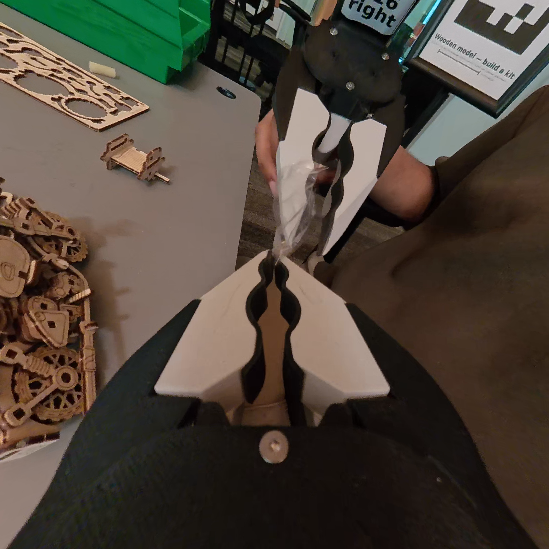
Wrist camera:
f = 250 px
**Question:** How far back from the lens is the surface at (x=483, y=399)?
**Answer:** 144 mm

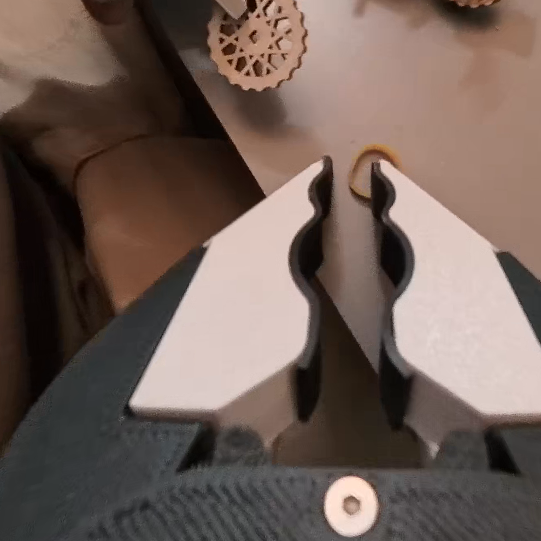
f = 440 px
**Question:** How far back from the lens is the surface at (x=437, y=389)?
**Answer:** 67 mm

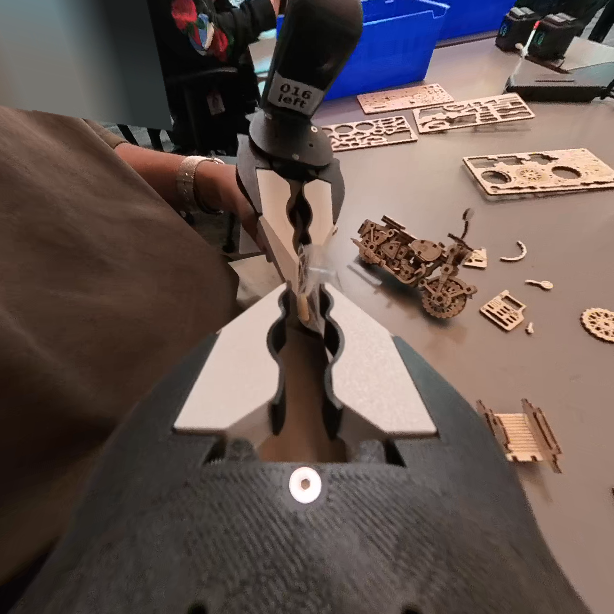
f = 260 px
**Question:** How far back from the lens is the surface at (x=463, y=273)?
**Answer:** 262 mm

